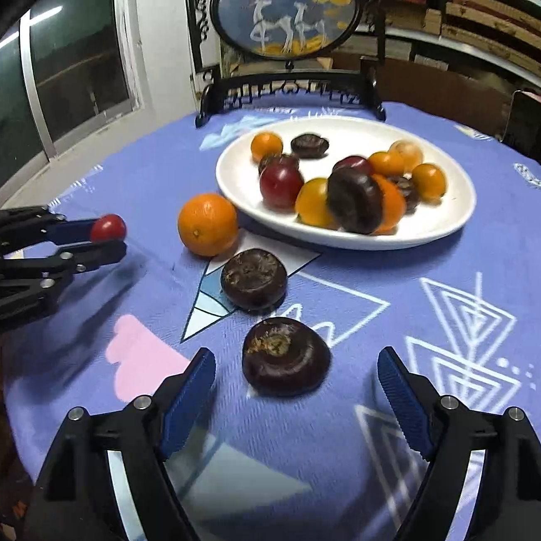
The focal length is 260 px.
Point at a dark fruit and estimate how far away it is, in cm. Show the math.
Location: (285, 357)
Opposite edges: (242, 356), (330, 356)
Apparent size = 330 - 242 = 88 px
True size ~ 4.3 cm
Distance = focal length * true size / apparent size = 260 * 4.3 / 88 = 12.7 cm
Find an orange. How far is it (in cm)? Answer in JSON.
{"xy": [207, 220], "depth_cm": 16.1}
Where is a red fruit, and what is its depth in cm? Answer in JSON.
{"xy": [280, 183], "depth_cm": 18.5}
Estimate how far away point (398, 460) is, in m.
0.098
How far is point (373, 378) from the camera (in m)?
0.129
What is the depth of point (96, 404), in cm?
11.2
